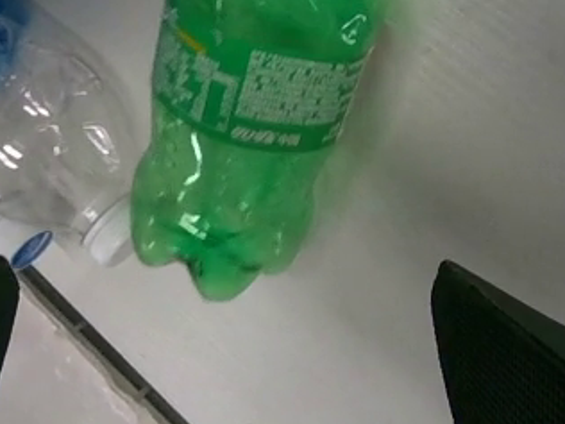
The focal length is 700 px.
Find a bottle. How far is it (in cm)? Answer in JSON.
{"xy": [274, 13], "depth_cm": 17.9}
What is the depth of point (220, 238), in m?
0.223
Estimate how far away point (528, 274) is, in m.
0.226
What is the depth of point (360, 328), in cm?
27.5
